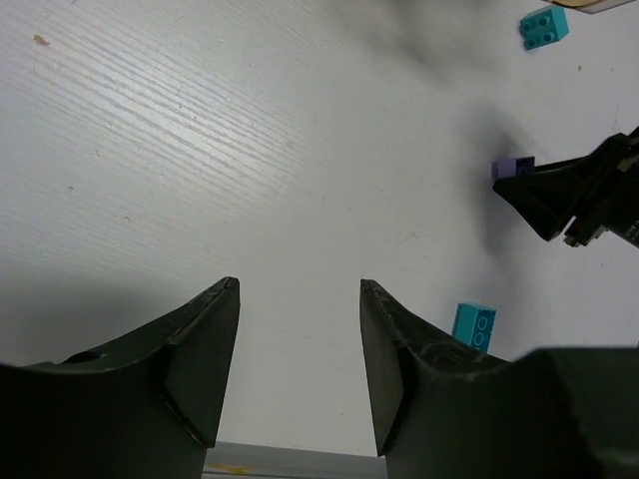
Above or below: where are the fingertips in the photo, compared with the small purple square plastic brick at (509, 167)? Below.
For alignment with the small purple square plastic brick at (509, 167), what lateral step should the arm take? Right by 200 mm.
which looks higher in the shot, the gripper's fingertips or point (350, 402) The gripper's fingertips.
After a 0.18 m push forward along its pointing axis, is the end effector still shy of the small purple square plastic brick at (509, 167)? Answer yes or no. Yes.
